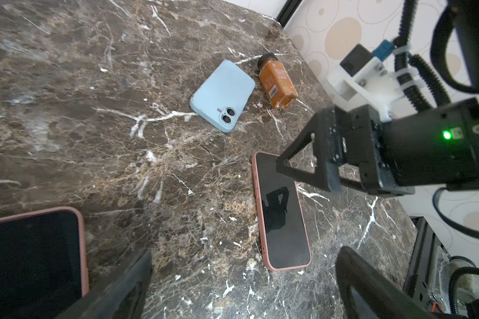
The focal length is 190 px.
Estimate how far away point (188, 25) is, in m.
0.361
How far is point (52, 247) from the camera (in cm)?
13.6
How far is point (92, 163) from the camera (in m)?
0.181
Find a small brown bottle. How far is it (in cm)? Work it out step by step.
Position in the image: (278, 82)
Edge pixels: (265, 60), (287, 105)
Size in the image = √((287 - 265)² + (105 - 60)²) = 50 px
Physical size ≈ 9.6 cm
Distance = focal length · physical size / size in the image = 190 · 9.6 / 50 = 36.5 cm
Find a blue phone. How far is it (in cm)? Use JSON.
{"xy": [223, 95], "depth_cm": 30.5}
